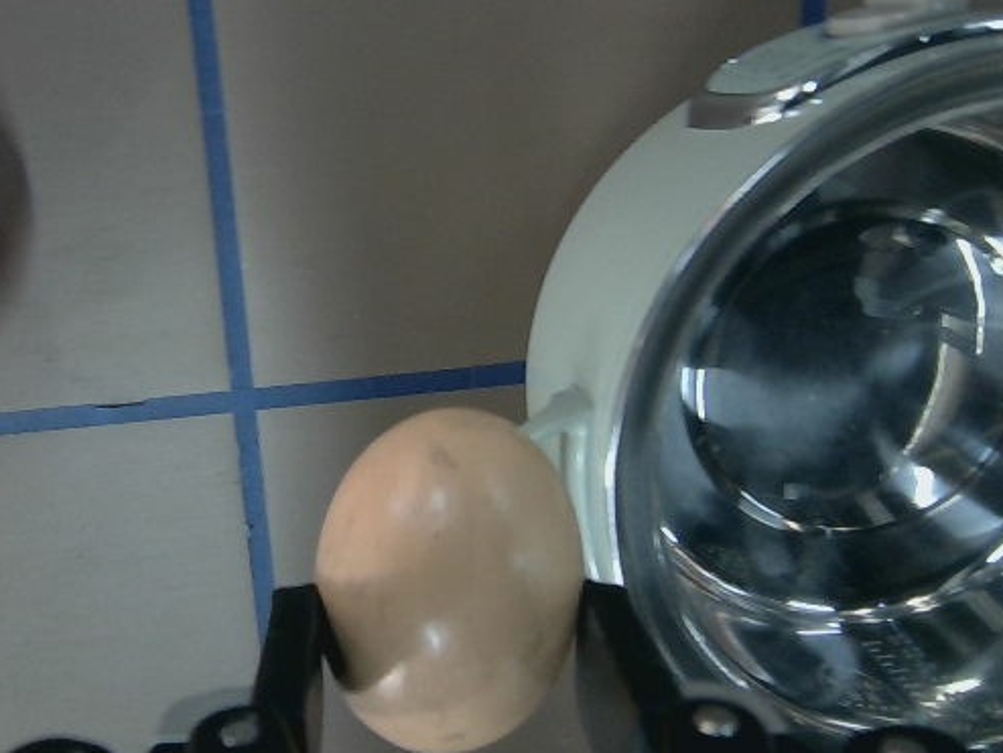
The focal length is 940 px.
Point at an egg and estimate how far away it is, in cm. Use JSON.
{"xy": [451, 557], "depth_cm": 14.4}
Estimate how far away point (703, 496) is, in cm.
36.2
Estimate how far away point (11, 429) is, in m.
0.400
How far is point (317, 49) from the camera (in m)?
0.371
